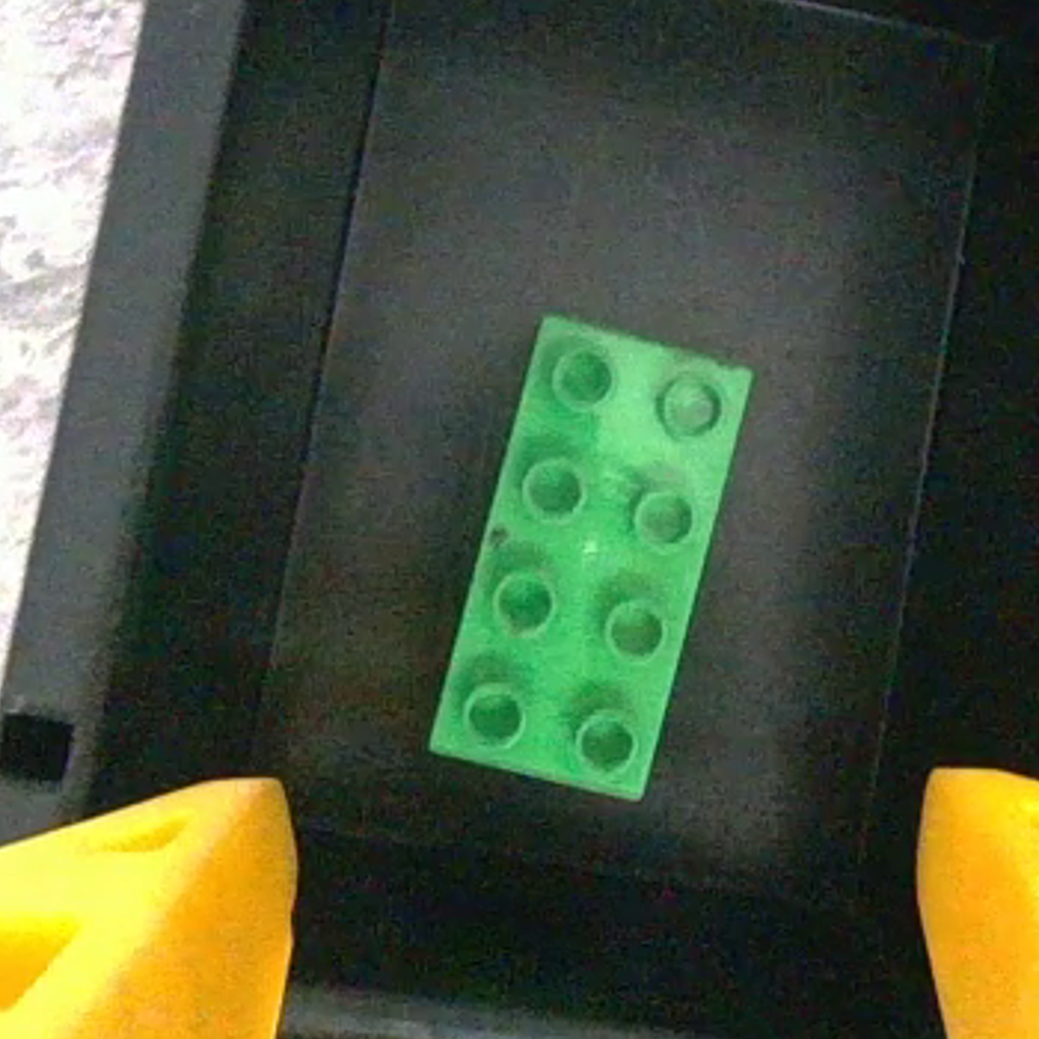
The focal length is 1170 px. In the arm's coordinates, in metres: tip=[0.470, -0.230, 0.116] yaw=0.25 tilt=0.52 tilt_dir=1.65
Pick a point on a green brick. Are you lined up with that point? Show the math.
Green brick: at (624, 428)
Going straight down, the gripper lands at: (551, 685)
Gap right in the image ≈ 0.010 m
Gap up in the image ≈ 0.036 m
Image right, in the arm's axes = (cos(yaw), sin(yaw)) = (cos(0.25), sin(0.25)) = (0.969, 0.247)
Image up, in the arm's axes = (-sin(yaw), cos(yaw)) = (-0.247, 0.969)
Move = gap right × image right + gap up × image up = 0.010 × (0.969, 0.247) + 0.036 × (-0.247, 0.969) = (0.001, 0.037) m
Target = tip + move = (0.470, -0.230) + (0.001, 0.037) = (0.471, -0.193) m
Length of the move = √(0.001² + 0.037²) = 0.037 m
Lined up (within 0.02 m)? 0.037 ≥ 0.02, so no
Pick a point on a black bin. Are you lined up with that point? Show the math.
Black bin: at (877, 46)
Going straight down, the gripper lands at: (551, 685)
Gap right in the image ≈ 0.054 m
Gap up in the image ≈ 0.099 m
Image right, in the arm's axes = (cos(yaw), sin(yaw)) = (cos(0.25), sin(0.25)) = (0.969, 0.247)
Image up, in the arm's axes = (-sin(yaw), cos(yaw)) = (-0.247, 0.969)
Move = gap right × image right + gap up × image up = 0.054 × (0.969, 0.247) + 0.099 × (-0.247, 0.969) = (0.028, 0.109) m
Target = tip + move = (0.470, -0.230) + (0.028, 0.109) = (0.498, -0.121) m
Length of the move = √(0.028² + 0.109²) = 0.113 m
Lined up (within 0.02 m)? 0.113 ≥ 0.02, so no
